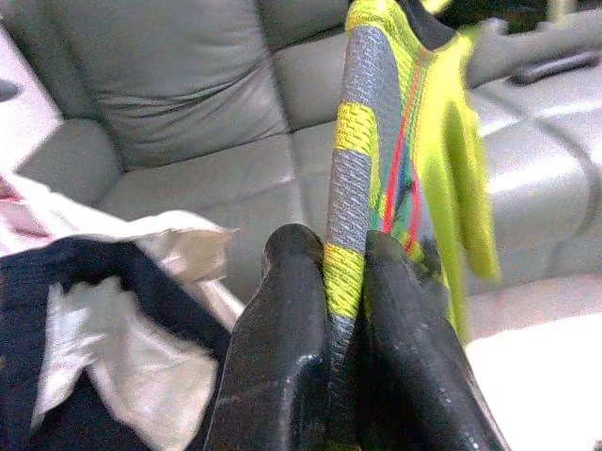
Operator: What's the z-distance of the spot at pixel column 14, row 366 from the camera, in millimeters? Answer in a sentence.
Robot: Along the camera's viewing axis, the spot at pixel column 14, row 366 is 287 millimeters out.
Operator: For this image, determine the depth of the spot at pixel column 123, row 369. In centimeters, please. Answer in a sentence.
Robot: Seen from the camera, the spot at pixel column 123, row 369 lies at a depth of 37 centimeters.
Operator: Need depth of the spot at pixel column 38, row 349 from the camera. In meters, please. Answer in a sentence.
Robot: The spot at pixel column 38, row 349 lies at roughly 0.29 meters from the camera.
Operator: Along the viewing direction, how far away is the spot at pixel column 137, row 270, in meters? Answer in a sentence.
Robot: The spot at pixel column 137, row 270 lies at roughly 0.34 meters from the camera.
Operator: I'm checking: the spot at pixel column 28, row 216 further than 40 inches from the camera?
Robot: No.
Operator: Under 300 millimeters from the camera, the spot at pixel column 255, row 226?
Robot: No.
